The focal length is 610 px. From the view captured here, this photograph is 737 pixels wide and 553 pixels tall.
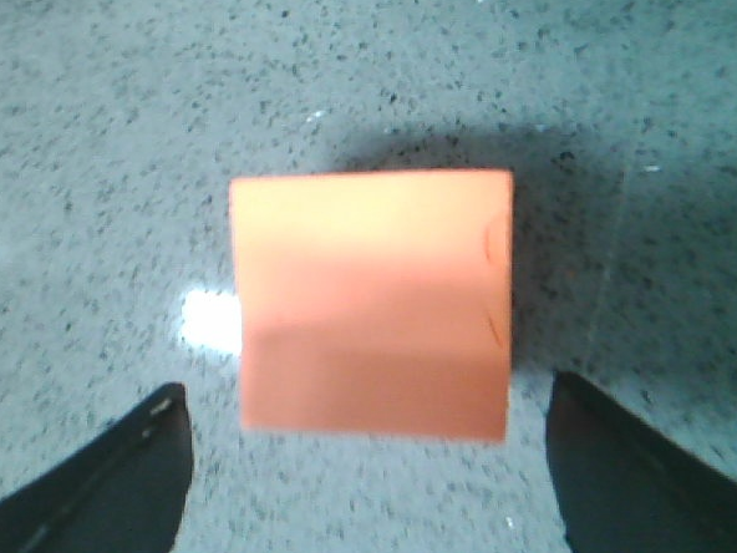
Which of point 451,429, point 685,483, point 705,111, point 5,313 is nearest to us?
point 685,483

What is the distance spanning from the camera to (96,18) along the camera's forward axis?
20.1cm

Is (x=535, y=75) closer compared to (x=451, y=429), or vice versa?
(x=451, y=429)

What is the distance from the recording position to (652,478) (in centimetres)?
8.0

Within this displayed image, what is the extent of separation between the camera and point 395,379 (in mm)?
134

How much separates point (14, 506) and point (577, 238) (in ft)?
0.498

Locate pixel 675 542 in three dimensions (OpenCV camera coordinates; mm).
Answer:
(37, 32, 75)

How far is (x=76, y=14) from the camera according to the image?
0.665 feet

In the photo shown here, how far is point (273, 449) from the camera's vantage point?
8.16 inches

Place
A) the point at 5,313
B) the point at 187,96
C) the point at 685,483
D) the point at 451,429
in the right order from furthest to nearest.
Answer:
the point at 5,313
the point at 187,96
the point at 451,429
the point at 685,483

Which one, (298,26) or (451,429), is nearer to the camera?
(451,429)

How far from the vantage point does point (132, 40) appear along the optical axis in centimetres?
20.0

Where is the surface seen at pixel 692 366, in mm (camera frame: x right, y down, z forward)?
(93, 26, 178)

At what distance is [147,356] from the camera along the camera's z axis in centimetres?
21.3

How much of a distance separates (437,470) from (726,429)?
8.4 cm

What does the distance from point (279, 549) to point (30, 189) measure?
0.151 m

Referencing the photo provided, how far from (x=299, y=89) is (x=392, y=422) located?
0.109m

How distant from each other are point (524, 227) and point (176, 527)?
0.404ft

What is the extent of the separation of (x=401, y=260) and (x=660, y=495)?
0.218 ft

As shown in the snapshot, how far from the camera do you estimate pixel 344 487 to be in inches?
8.02

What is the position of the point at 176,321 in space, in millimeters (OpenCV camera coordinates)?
(-65, 15, 209)

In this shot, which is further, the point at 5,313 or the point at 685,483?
the point at 5,313

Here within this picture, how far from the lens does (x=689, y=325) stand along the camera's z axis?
0.578 ft
